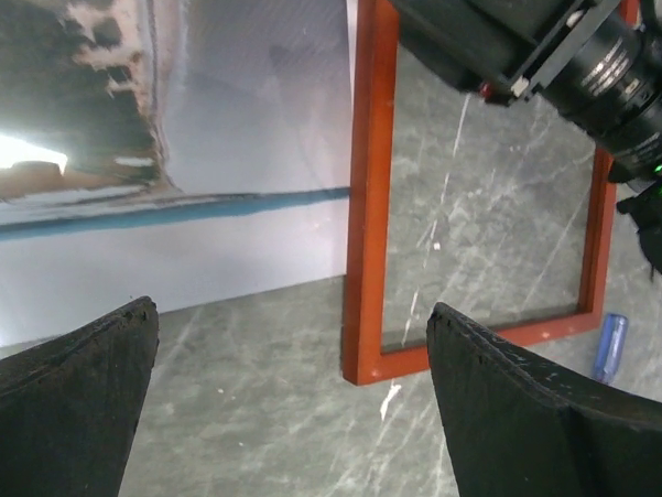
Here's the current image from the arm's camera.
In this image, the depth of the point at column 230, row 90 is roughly 286 millimeters.
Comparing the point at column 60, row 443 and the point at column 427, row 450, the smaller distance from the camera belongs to the point at column 60, row 443.
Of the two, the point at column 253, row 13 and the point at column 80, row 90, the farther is the point at column 253, row 13.
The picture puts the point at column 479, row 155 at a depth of 416 millimeters.
